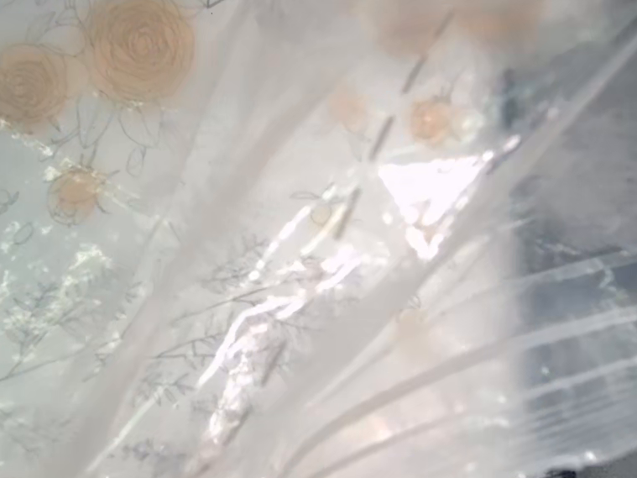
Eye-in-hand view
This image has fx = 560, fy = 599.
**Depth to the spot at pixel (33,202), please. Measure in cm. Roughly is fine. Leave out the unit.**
19

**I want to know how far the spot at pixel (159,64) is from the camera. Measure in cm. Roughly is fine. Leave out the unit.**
20

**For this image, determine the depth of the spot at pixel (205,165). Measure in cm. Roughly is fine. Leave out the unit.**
21

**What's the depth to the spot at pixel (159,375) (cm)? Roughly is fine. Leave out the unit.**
20

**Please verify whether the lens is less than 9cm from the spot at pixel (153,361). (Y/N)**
N

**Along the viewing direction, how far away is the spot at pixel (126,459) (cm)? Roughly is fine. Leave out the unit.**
20

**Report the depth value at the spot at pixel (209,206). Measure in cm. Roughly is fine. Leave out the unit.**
21

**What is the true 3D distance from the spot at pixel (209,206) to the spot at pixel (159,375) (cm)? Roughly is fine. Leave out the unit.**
6

